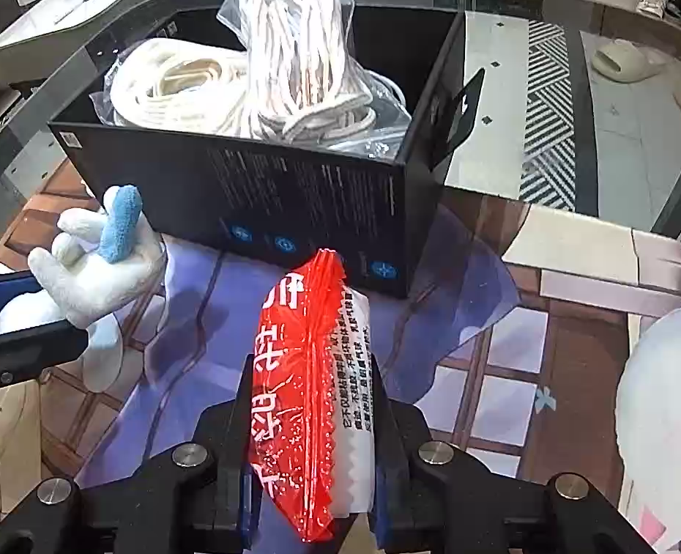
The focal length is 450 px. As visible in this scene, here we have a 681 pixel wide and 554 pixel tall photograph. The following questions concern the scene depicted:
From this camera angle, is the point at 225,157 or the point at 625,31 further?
the point at 625,31

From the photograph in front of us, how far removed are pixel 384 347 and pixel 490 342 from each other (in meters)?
0.043

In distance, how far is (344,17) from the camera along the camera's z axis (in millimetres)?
177

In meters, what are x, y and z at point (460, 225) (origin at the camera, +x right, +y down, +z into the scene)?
(0.056, -0.023, 0.202)

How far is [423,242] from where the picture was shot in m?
0.190

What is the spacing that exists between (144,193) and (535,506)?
19.3cm

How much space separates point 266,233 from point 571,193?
0.696 m

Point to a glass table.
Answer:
(655, 60)

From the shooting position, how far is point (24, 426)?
0.556ft

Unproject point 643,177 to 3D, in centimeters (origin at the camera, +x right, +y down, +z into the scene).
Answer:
(52.4, -16.2, 63.2)

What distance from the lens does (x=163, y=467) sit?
0.070m

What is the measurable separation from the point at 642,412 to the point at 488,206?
11.8cm

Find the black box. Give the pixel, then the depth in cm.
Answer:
[288, 199], 15.8 cm

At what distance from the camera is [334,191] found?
14.6cm

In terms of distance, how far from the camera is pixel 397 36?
0.204 meters

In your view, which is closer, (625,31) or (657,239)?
(657,239)

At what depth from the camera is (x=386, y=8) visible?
0.634 ft

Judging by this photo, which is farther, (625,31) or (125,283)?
(625,31)

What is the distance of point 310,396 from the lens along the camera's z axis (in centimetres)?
7.9
